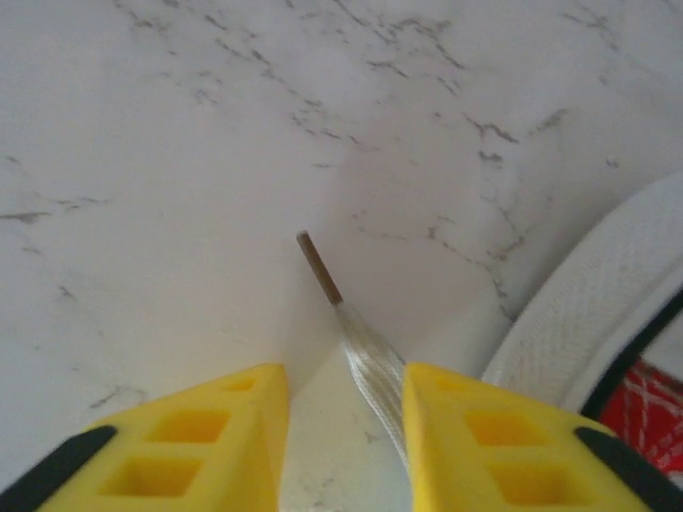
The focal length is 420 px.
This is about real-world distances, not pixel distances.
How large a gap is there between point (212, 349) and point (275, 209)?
0.033 metres

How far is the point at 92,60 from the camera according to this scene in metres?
0.080

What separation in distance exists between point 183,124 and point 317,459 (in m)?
0.080

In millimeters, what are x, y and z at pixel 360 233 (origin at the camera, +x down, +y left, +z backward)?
(-5, -5, -97)

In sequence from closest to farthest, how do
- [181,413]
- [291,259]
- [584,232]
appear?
[181,413], [291,259], [584,232]

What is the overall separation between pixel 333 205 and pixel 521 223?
51 mm

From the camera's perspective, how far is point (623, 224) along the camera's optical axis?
0.350 ft

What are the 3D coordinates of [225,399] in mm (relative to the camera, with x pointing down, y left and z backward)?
(26, 20, -74)

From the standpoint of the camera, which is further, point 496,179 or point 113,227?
point 496,179

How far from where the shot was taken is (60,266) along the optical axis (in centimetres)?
8.1

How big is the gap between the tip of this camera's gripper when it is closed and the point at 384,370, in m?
0.011

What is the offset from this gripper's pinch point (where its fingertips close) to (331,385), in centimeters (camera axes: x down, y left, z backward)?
(0.1, 0.3, -0.1)

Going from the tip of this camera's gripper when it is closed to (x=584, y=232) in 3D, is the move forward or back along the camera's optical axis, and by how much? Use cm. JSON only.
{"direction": "forward", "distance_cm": 1.9}

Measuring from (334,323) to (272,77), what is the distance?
0.184 ft

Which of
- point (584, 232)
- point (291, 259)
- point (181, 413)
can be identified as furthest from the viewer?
point (584, 232)

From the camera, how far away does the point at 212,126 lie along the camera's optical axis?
87 mm

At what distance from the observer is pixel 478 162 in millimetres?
104

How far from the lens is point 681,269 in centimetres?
10.3

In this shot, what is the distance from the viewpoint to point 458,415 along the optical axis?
6.9cm

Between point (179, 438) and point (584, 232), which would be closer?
point (179, 438)

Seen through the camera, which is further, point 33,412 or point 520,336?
point 520,336

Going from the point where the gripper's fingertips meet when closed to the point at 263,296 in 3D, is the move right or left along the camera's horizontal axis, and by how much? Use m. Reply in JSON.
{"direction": "left", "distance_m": 0.018}

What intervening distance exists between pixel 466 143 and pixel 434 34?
0.027 meters

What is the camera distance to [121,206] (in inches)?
3.26

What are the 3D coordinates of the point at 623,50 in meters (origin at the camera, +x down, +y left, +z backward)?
(-0.056, -0.078, -0.114)

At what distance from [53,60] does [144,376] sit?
64 mm

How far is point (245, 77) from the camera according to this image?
0.088 m
